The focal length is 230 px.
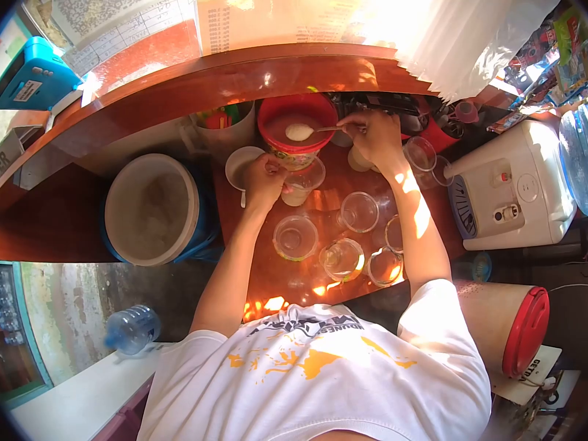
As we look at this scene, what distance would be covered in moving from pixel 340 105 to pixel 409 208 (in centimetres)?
26.6

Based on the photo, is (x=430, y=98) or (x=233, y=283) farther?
(x=430, y=98)

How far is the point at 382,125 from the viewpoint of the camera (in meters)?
0.291

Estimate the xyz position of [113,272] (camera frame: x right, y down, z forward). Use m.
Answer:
(-1.328, 0.392, 1.238)

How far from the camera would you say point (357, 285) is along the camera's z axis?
1.853 feet

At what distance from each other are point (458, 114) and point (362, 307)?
3.237 feet

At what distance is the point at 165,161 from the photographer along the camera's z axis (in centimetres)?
54.5

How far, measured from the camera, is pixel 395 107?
0.391m

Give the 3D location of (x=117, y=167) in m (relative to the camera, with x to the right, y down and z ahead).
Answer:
(-0.520, -0.150, 0.504)

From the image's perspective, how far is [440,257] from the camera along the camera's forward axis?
0.999ft

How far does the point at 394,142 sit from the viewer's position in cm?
29.0

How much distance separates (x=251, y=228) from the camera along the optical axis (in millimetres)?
344

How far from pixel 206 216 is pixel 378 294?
0.935 m

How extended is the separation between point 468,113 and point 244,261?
0.710 metres

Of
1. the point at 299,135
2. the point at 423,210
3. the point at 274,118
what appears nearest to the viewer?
the point at 423,210

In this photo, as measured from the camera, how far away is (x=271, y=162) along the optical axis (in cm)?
41.3

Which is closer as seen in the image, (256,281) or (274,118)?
(274,118)

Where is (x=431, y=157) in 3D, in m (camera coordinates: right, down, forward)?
(0.353, -0.159, 0.486)

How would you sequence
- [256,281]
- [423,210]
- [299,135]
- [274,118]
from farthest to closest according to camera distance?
1. [256,281]
2. [274,118]
3. [299,135]
4. [423,210]

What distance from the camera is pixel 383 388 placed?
0.164m

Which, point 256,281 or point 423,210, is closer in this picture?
point 423,210

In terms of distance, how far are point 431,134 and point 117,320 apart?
1.684m

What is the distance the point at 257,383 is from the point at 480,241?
0.730 m
